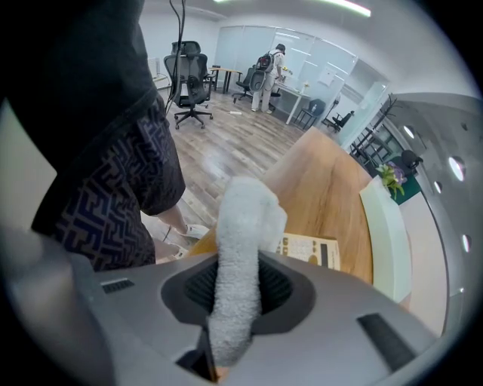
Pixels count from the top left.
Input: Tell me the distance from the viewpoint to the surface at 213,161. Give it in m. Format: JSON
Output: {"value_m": 1.27}
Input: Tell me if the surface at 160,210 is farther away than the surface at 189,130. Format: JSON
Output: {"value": false}
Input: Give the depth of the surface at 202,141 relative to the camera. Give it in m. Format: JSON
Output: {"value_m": 1.41}
